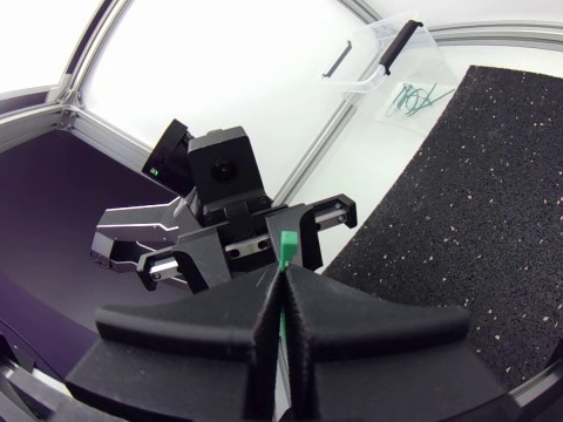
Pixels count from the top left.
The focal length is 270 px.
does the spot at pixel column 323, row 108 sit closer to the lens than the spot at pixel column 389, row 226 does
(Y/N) N
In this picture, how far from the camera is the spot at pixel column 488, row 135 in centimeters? 29.6 centimetres
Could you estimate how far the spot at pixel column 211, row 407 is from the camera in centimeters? 3.2 centimetres
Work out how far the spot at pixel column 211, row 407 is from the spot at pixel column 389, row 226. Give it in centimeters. 42.5 centimetres
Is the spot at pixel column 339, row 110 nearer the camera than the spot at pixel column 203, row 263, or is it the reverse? the spot at pixel column 203, row 263
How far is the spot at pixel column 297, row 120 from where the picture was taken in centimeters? 75.0 centimetres
